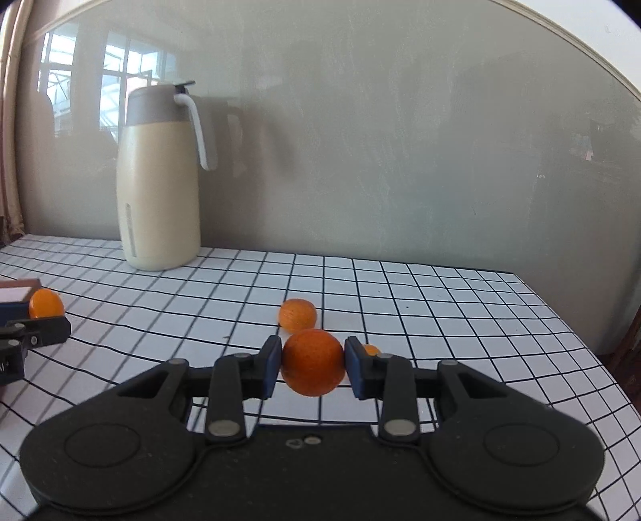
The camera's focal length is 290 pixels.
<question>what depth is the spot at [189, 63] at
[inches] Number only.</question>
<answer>15.6</answer>
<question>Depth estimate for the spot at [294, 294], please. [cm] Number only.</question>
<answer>38.4</answer>
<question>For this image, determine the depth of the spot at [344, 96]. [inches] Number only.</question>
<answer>16.6</answer>
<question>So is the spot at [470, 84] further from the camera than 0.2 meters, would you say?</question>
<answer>Yes</answer>
